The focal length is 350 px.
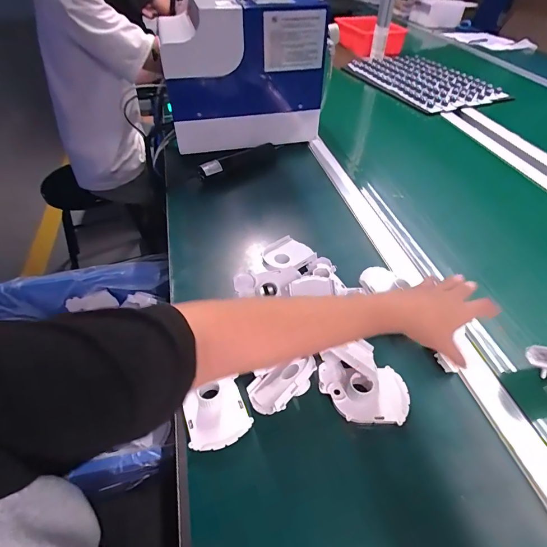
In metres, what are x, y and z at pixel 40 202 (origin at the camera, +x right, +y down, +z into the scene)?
(-1.399, -0.429, 2.123)

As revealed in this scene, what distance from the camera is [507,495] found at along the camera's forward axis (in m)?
0.35

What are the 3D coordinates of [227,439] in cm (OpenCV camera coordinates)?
(-4.9, 17.7, 37.8)

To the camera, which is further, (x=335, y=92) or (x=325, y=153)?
(x=335, y=92)

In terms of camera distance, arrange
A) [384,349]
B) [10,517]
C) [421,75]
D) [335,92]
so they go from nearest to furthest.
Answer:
[10,517], [384,349], [421,75], [335,92]

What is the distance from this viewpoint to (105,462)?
50.3cm

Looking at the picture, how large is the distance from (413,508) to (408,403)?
0.10m

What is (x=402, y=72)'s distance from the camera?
3.795 ft

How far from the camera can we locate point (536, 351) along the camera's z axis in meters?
0.42

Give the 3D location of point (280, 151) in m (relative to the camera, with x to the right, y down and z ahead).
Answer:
(0.016, -0.277, 0.803)

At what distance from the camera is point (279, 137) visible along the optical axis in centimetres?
80.9

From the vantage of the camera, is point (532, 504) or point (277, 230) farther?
point (277, 230)

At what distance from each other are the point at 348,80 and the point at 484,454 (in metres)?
1.42

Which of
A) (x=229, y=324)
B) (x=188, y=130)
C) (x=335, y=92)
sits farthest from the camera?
(x=335, y=92)

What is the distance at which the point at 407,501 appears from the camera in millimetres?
361

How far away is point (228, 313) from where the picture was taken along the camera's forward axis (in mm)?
322

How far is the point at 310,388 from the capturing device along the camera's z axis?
42.0 cm

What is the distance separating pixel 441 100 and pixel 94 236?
1.42 m

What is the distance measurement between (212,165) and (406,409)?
56.5 cm

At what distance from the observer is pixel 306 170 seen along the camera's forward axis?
0.76 m

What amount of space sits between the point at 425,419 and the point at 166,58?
2.472ft

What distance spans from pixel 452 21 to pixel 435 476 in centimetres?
193.4

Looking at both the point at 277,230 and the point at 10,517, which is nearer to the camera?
the point at 10,517
